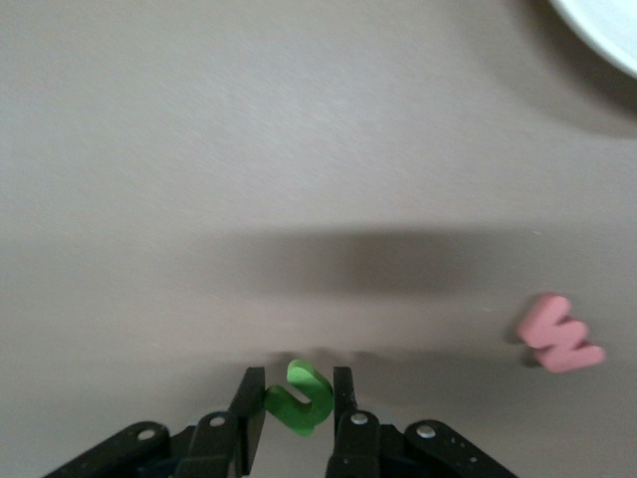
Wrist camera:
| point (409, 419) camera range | 0.184 metres |
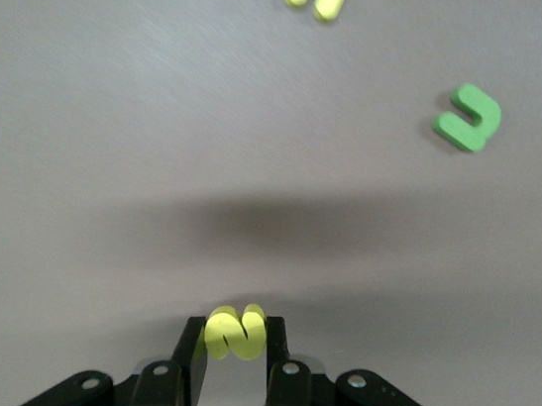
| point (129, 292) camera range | 0.183 metres |
